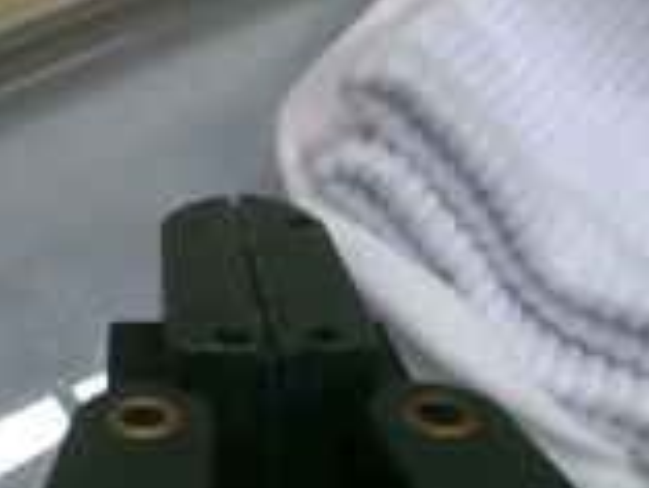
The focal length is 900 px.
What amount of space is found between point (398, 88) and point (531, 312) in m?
0.033

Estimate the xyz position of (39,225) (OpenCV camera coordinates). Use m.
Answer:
(-0.049, -0.003, 0.148)

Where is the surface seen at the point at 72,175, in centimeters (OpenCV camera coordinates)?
(-4.5, -1.2, 15.5)

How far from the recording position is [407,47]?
0.123 meters

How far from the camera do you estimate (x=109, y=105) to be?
0.165 metres

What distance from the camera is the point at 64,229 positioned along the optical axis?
0.149m

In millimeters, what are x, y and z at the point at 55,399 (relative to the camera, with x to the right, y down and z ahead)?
(-41, 24, 134)

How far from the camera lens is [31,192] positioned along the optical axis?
151mm

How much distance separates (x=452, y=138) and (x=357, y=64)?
0.016 m

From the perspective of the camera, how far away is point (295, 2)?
191 mm

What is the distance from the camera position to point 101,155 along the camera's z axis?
15.9 centimetres

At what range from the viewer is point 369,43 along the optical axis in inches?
5.00

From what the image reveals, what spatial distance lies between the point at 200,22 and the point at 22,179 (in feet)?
0.173

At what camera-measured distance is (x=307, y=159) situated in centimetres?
12.2

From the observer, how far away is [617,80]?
149 millimetres
